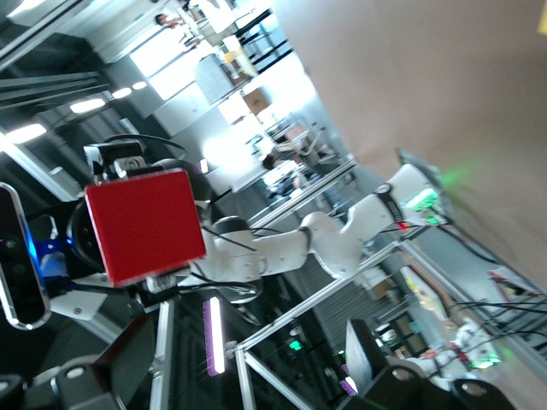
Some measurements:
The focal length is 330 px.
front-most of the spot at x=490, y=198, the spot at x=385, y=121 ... the spot at x=490, y=198
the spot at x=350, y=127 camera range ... 136.5 cm
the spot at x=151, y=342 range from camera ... 14.9 cm
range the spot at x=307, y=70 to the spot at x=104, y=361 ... 148.8 cm
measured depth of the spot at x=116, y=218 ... 17.1 cm
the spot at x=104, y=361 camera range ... 11.4 cm
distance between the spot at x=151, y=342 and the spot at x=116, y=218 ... 6.5 cm
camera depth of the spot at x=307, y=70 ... 144.0 cm
